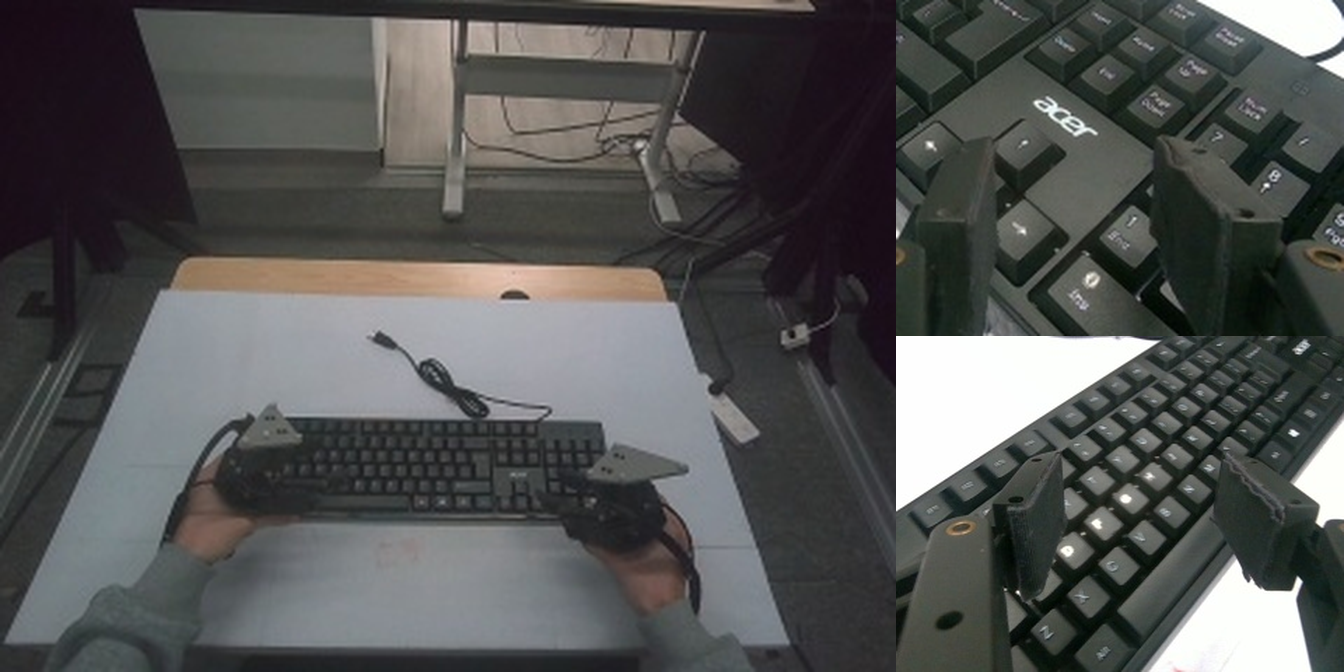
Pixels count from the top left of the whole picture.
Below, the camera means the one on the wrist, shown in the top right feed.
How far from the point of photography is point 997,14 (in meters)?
0.167

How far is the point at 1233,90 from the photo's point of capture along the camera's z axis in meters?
0.163

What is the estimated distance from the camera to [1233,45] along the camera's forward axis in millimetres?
169

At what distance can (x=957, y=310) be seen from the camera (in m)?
0.072

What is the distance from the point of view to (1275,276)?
2.93 inches

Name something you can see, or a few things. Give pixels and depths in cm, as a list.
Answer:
- arrow keys [1024,150]: 13.9 cm

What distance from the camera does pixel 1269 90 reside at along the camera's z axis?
0.541ft

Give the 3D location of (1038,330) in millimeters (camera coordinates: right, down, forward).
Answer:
(-20, 39, 117)

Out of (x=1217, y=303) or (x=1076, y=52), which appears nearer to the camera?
(x=1217, y=303)

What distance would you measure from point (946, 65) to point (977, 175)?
0.085m

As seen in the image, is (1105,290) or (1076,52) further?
(1076,52)

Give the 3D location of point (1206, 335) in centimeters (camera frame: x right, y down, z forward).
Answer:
(1.3, 2.6, 8.1)

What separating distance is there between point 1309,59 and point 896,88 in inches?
5.72

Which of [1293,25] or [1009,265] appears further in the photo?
[1293,25]

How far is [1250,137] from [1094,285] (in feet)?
0.215

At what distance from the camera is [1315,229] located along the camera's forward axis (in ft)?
0.447

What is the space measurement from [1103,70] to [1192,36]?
36mm

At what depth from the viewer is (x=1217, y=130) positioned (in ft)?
0.493
